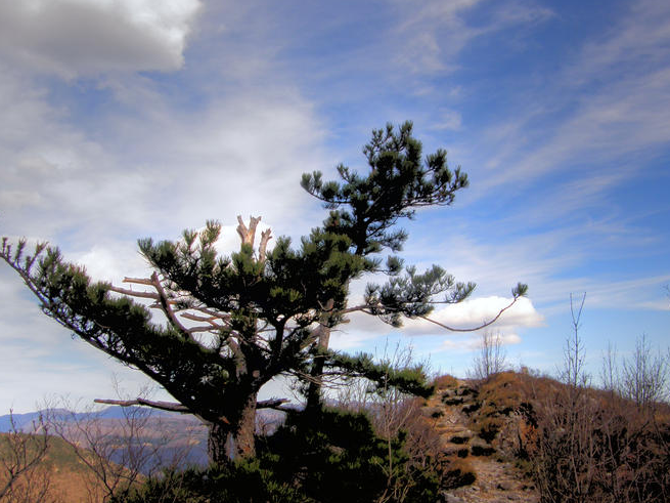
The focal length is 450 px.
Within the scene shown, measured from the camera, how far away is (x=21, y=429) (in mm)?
7533

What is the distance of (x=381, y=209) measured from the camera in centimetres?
1049

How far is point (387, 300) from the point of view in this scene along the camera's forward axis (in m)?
9.06

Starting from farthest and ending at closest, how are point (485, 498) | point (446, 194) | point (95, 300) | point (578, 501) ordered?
1. point (485, 498)
2. point (446, 194)
3. point (95, 300)
4. point (578, 501)

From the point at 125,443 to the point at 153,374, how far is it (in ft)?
4.07

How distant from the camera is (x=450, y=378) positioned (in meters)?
22.0

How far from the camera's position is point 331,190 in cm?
1038

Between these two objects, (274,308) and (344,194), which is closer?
(274,308)

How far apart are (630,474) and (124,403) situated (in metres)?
9.51

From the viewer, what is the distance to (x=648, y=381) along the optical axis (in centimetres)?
1163

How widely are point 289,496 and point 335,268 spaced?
12.5 ft

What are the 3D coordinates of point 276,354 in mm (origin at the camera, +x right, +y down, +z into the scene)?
(-997, 1777, 7713)

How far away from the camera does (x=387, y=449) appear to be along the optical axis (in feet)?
28.8

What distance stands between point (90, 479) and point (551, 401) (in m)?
9.31

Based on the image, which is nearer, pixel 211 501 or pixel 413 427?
pixel 211 501

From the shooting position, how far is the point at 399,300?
908 centimetres

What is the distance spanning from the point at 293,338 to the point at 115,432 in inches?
125

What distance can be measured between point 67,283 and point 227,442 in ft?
13.4

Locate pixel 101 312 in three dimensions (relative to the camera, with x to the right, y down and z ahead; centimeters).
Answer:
(-367, 97, 720)

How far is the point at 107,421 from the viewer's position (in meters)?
7.43

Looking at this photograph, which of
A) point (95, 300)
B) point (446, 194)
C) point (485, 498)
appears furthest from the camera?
point (485, 498)

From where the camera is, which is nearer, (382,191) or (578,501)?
(578,501)

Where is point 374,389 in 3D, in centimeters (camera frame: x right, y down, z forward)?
(76, 261, 840)
